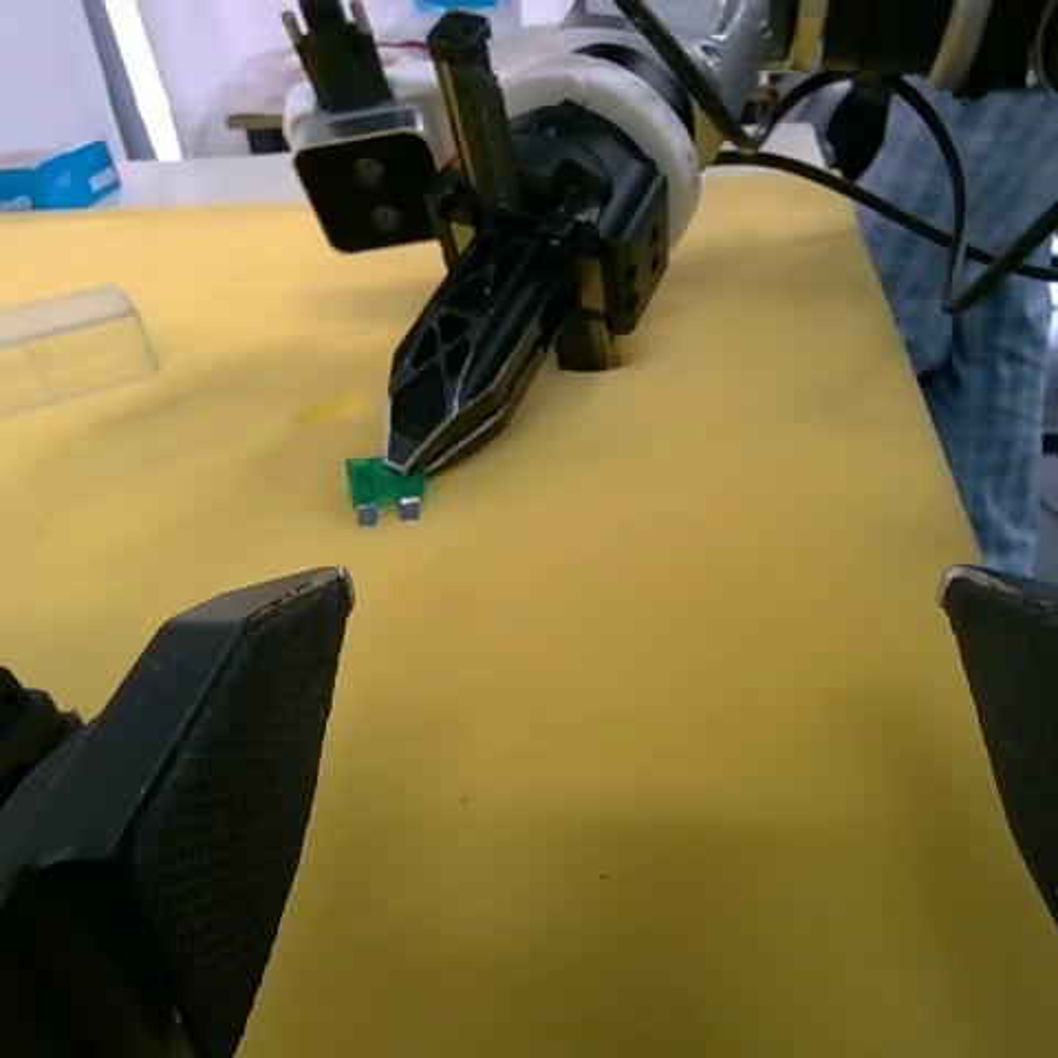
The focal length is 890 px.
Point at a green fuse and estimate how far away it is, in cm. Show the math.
Pixel: (375, 486)
Edges: (351, 492), (424, 492)
Apparent span = 424 - 351 = 73 px
Actual span ≈ 1.7 cm
Distance = focal length × actual span / apparent span = 890 × 1.7 / 73 = 20.7 cm
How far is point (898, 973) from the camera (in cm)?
10.0
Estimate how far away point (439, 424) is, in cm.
21.2
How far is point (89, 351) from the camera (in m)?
0.30
